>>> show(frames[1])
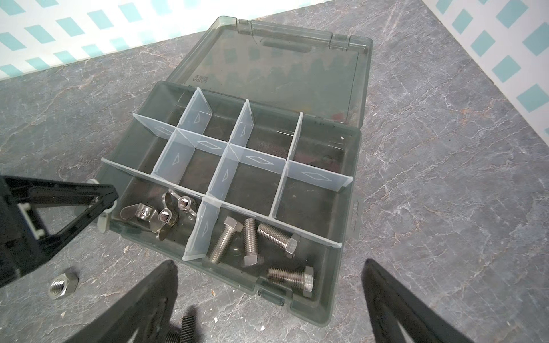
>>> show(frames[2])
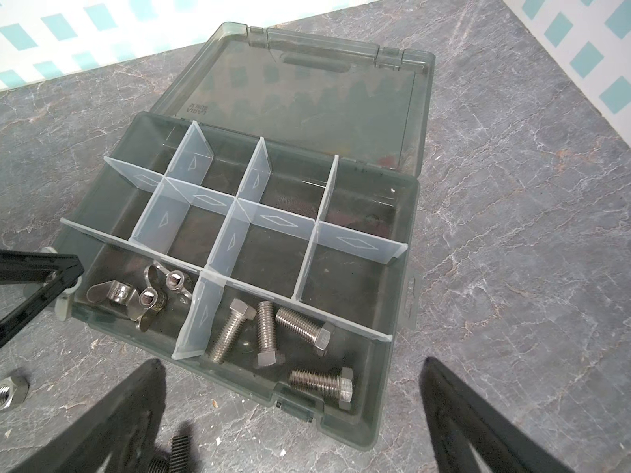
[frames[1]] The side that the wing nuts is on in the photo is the left.
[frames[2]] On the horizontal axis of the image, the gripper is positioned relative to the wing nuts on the right.
